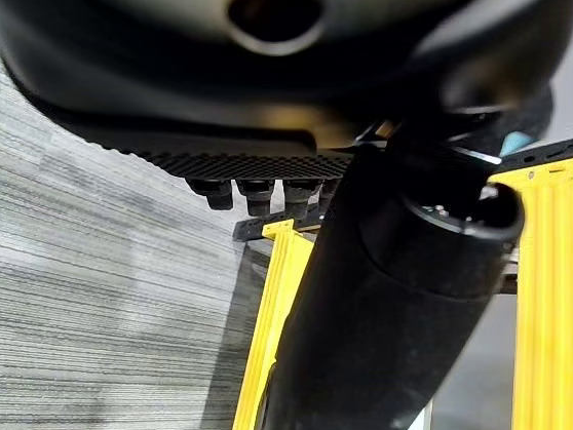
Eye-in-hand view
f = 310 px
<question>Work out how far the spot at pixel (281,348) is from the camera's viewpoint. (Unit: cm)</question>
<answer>8.3 cm</answer>
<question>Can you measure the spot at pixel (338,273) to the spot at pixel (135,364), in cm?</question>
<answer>63.0 cm</answer>
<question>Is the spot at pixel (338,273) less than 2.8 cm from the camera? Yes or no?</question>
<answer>No</answer>
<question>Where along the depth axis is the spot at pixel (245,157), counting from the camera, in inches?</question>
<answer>3.2 in</answer>
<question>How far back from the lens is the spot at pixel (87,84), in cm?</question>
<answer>5.1 cm</answer>
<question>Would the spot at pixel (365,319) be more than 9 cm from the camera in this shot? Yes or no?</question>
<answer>No</answer>
